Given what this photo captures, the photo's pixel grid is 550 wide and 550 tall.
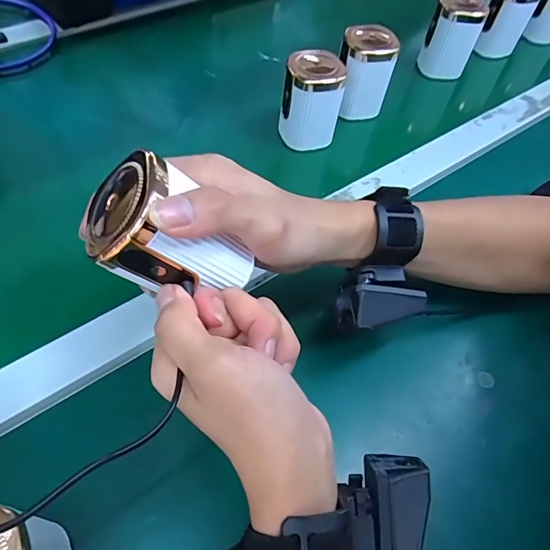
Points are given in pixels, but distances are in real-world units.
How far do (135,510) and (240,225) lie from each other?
0.638ft

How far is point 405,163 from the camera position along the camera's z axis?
47.1 cm

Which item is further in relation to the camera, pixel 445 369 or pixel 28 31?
pixel 28 31

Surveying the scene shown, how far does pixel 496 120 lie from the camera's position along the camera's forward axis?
1.752 ft

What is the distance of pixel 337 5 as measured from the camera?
2.603 feet

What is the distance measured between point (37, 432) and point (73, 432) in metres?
0.023

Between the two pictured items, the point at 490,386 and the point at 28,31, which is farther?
the point at 28,31

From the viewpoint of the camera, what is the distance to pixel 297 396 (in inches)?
7.11

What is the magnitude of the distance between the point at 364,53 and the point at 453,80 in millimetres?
182

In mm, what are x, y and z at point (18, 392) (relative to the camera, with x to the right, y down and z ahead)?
(-179, 82, 276)

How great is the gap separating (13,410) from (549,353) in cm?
41.1

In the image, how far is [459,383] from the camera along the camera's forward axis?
0.322 metres

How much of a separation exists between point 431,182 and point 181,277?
1.120 ft

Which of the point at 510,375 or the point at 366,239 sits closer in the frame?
the point at 366,239

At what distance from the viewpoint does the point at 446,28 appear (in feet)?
1.787

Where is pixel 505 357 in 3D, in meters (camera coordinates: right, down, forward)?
(0.183, 0.068, 0.338)

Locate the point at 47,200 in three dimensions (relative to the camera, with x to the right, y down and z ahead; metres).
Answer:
(-0.336, -0.104, 0.628)

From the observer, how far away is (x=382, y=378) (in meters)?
0.325

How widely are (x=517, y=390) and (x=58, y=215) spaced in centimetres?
63.0

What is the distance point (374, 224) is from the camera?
0.898ft

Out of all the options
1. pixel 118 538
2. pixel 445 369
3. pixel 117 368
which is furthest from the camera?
pixel 445 369

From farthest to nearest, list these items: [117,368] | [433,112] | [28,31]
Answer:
[433,112] → [28,31] → [117,368]

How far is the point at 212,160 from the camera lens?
0.770ft
